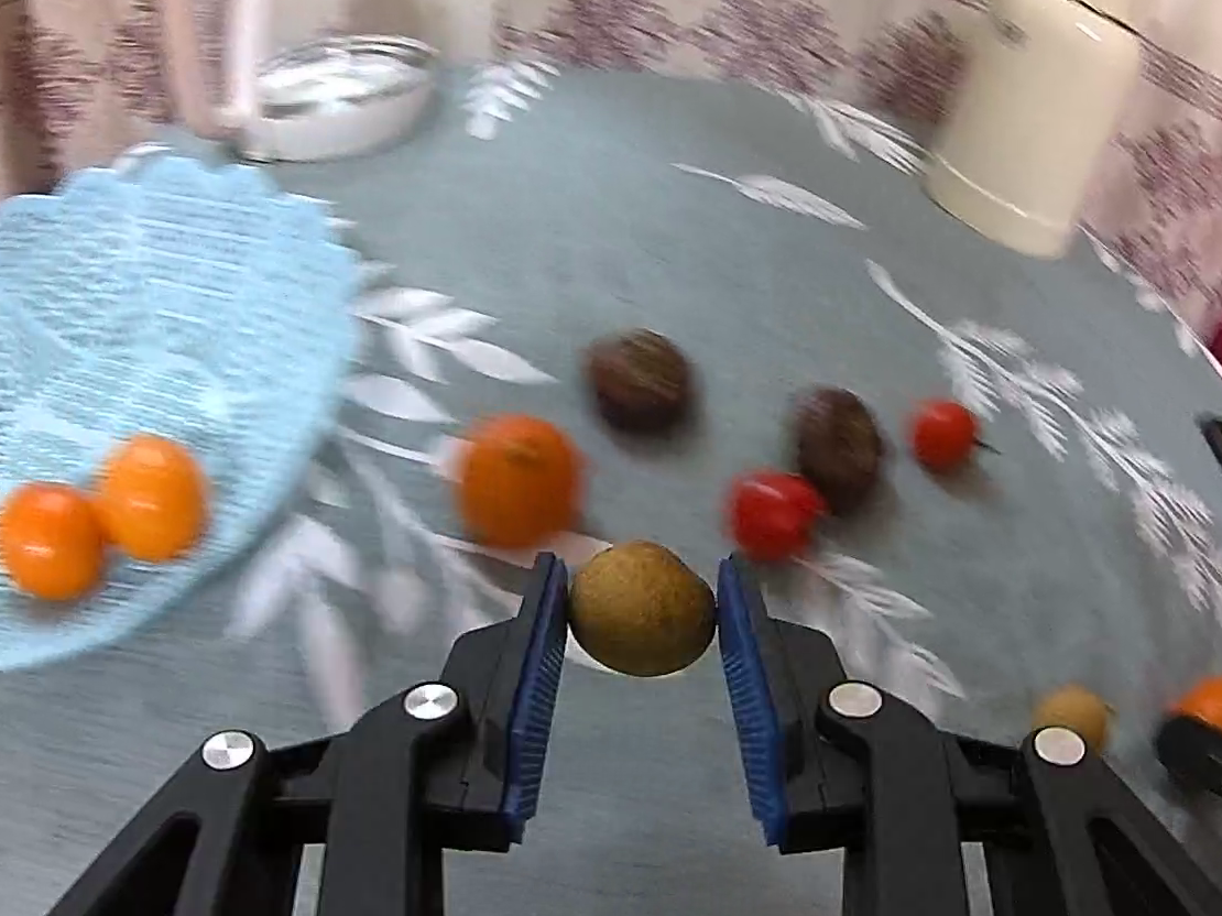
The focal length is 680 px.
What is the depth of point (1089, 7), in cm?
31.4
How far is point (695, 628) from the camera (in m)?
0.12
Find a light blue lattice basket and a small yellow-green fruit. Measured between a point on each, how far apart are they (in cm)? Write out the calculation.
Light blue lattice basket: at (176, 297), depth ≈ 23.5 cm
Small yellow-green fruit: at (641, 610), depth ≈ 11.4 cm
Gap across the image ≈ 21.0 cm
Depth gap = 23.5 - 11.4 = 12.1 cm
Distance = √(gap across the image² + depth gap²) = √(21.0² + 12.1²) = 24.2 cm
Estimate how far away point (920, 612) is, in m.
0.20
